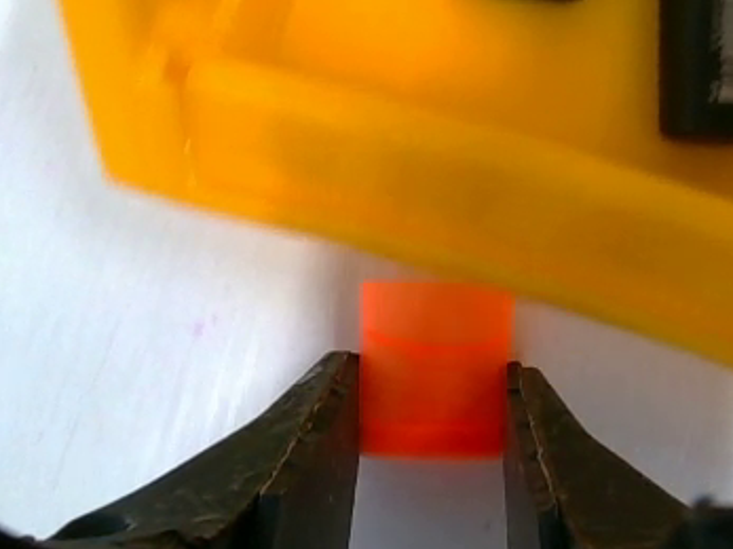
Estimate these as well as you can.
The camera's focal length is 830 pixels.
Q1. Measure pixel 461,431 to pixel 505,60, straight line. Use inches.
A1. 2.7 in

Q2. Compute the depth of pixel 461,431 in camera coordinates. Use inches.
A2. 5.4 in

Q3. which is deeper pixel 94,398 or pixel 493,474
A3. Pixel 94,398

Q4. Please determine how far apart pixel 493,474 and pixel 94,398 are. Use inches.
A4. 3.9 in

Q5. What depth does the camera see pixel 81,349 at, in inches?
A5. 6.5 in

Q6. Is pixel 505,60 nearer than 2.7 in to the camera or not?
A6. No

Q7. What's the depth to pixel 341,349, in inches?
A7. 6.2 in

